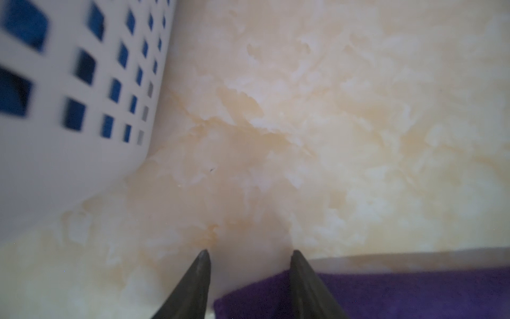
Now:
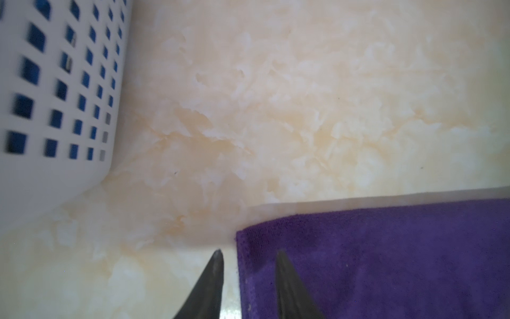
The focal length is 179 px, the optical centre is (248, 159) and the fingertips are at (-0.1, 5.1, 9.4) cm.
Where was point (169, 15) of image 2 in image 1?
out of view
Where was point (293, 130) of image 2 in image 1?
[372, 128]
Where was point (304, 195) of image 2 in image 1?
[379, 219]
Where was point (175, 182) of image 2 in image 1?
[210, 182]
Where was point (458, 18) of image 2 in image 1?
out of view
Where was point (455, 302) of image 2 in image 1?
out of view
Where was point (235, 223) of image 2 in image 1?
[283, 244]
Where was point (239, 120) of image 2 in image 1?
[298, 109]
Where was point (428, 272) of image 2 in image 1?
out of view
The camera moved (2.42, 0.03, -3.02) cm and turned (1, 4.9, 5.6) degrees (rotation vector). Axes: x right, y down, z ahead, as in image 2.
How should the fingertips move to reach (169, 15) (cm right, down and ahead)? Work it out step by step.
Same point in image 1: out of view, so can't triangulate
Depth by eye ~ 13.7 cm
Right of the camera ~ -6.1 cm
Down from the camera ~ -10.3 cm
From the fingertips = (right, down, depth) - fingertips = (-6.1, -10.3, 13.7) - (-0.1, 5.1, 9.4) = (-6.0, -15.4, 4.3) cm
Between the fingers? no
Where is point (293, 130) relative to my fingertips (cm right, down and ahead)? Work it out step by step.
Same point in image 1: (372, 128)
Lens distortion: small
With the camera's turn undone = (372, 128) rotated by (-1, -4.9, -5.6) degrees = (347, 122)
Shift in x = 347 - 293 = 54 px
Pixels from centre = 347 - 248 = 99 px
Depth = (focal length * move right - pixels from centre * move ahead) / shift = (179 * 2.42 - 99 * (-3.02)) / 54 = (433.18 - (-298.98)) / 54 = 732.16 / 54 = 13.6 cm
Right of the camera = (x - centre x) * depth / focal length = (293 - 248) * 13.6 / 179 = 3.4 cm
Down from the camera = (y - centre y) * depth / focal length = (130 - 159) * 13.6 / 179 = -2.2 cm
From the fingertips = (right, down, depth) - fingertips = (3.4, -2.2, 13.6) - (-0.1, 5.1, 9.4) = (3.5, -7.3, 4.2) cm
Between the fingers? no
